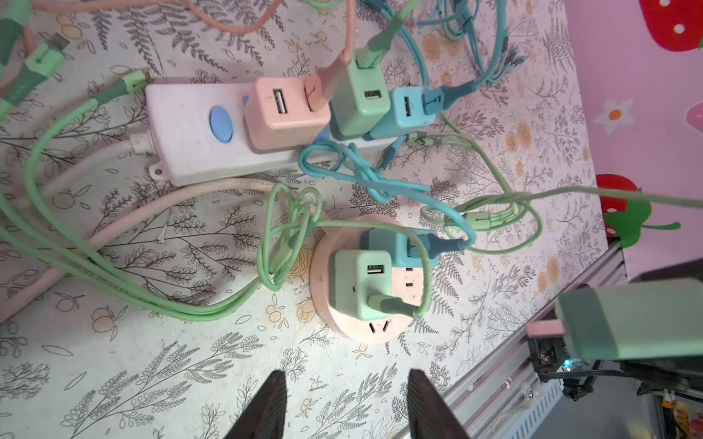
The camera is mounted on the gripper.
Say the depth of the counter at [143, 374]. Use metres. 0.159
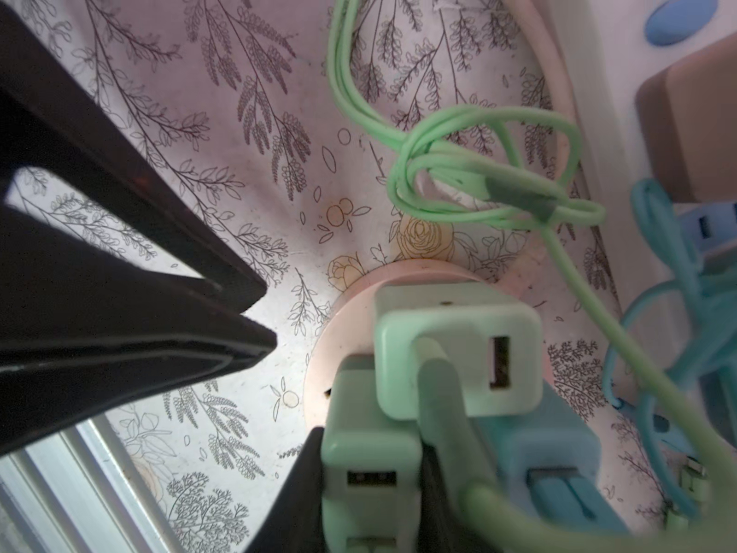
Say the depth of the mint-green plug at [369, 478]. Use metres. 0.079
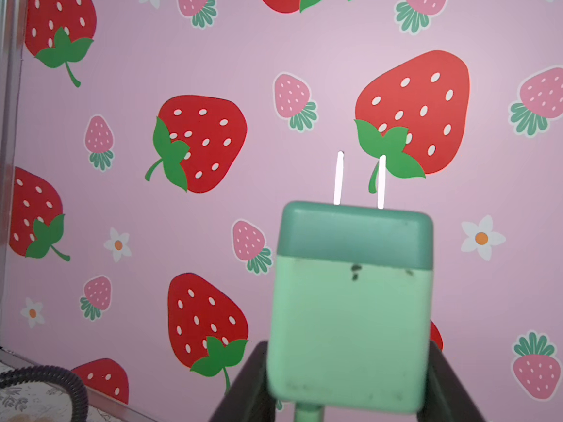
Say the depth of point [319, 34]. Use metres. 0.497
